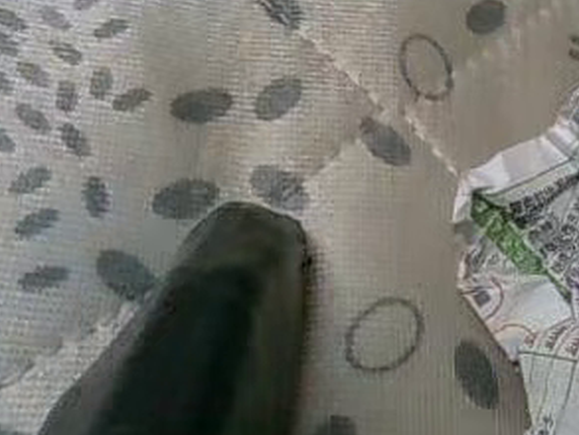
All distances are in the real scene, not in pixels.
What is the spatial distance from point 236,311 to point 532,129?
5.1 cm

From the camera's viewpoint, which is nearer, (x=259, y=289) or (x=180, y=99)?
(x=259, y=289)

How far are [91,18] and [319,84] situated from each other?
0.033 metres

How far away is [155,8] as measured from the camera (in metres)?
0.117

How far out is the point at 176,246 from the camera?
101mm

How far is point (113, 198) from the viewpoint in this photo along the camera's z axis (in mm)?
104

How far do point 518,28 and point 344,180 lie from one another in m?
0.038

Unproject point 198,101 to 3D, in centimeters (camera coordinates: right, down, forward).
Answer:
(-1.2, -1.6, 11.1)

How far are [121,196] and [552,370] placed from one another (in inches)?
2.26

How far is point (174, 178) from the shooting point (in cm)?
10.6

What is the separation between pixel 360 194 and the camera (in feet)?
0.344

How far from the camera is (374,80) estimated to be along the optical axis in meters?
0.113

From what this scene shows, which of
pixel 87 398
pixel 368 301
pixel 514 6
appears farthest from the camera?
pixel 514 6

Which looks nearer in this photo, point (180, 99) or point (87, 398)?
point (87, 398)

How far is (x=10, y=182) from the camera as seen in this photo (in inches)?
4.07

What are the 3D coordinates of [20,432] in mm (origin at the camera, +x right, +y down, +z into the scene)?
(-28, 23, 90)

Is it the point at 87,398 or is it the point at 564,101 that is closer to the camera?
the point at 87,398

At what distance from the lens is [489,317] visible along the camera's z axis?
101 mm

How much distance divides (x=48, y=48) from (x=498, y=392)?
7.5 cm

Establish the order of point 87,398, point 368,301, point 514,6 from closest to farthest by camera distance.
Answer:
point 87,398 < point 368,301 < point 514,6

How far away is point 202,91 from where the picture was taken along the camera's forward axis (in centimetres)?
11.2

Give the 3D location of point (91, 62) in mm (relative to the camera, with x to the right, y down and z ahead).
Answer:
(-27, -21, 113)
